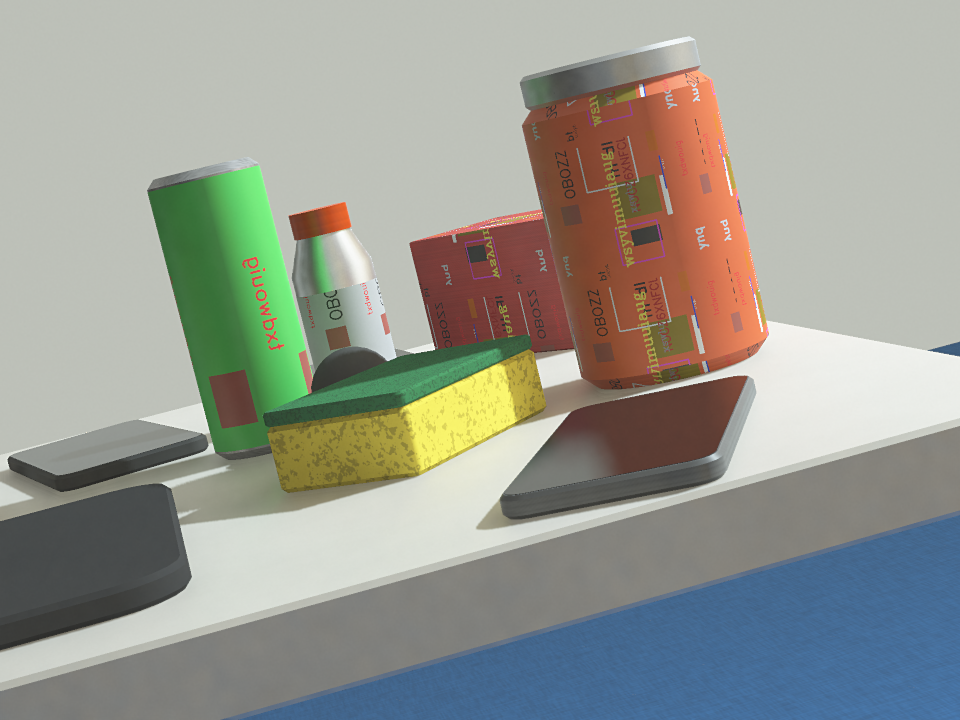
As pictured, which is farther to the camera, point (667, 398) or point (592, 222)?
point (592, 222)

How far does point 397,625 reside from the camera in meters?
0.59

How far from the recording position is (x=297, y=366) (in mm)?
910

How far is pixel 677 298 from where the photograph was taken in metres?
0.82

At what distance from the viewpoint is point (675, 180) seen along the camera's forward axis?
2.681ft

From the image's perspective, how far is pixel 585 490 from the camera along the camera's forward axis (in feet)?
2.02

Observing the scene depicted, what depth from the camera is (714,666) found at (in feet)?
10.62

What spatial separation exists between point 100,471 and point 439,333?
22.8cm

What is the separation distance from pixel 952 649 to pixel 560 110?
7.805 ft

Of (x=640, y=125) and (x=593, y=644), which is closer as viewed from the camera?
(x=640, y=125)

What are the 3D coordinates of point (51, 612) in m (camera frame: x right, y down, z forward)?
(-0.134, 0.079, 0.619)

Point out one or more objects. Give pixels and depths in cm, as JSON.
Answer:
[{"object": "can", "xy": [232, 299], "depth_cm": 89.3}, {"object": "jar", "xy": [643, 216], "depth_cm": 81.7}]

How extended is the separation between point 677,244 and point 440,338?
0.30 metres

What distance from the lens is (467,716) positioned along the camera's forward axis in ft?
10.79

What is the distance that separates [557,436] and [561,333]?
30.9 centimetres

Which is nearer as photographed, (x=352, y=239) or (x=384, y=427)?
(x=384, y=427)

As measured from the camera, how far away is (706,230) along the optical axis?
0.82 meters

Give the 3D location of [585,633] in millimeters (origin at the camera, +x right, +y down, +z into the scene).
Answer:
(194, 502, 3622)
